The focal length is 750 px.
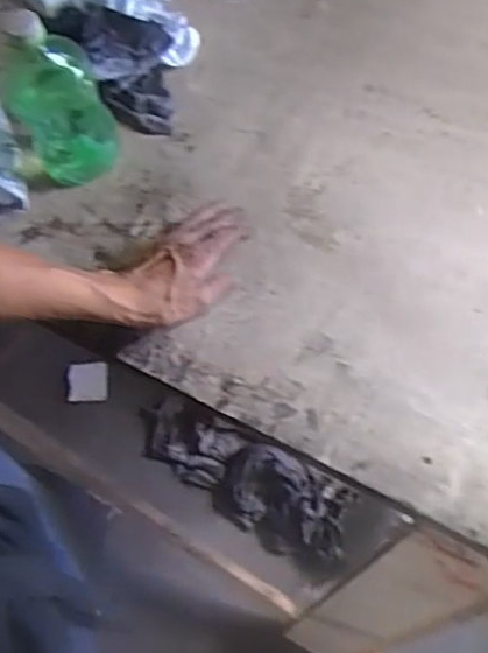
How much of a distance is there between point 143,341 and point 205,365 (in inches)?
2.50

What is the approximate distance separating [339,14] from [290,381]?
1.861 ft

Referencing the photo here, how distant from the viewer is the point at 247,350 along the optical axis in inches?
28.89

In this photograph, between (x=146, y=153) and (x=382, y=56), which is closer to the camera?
(x=146, y=153)

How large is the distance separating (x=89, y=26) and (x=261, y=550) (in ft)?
3.229

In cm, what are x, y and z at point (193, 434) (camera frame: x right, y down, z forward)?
(-10.0, 21.4, 151.1)

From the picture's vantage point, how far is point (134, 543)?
146.9 cm

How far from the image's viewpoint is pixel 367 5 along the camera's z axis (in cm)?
103.6

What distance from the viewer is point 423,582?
0.801m

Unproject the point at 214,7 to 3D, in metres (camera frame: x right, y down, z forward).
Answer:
(-0.039, -0.426, 0.987)

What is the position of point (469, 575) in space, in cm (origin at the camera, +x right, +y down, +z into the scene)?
(21.2, 23.3, 72.1)

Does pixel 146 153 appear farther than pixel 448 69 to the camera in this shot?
No

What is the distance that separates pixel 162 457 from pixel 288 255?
822 mm

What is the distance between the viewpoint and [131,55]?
0.865m

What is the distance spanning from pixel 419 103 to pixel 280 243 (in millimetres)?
279

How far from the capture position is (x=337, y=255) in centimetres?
79.1

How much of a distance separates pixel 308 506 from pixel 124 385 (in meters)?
0.442

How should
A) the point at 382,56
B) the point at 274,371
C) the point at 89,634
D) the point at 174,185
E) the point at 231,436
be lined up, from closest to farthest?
the point at 89,634 < the point at 274,371 < the point at 174,185 < the point at 382,56 < the point at 231,436

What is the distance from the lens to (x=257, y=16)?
3.213 ft

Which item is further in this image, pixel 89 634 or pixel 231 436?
pixel 231 436

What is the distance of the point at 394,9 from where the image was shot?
1030mm

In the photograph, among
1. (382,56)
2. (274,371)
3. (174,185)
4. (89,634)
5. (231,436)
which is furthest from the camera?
(231,436)

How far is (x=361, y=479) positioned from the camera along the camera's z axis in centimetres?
67.6
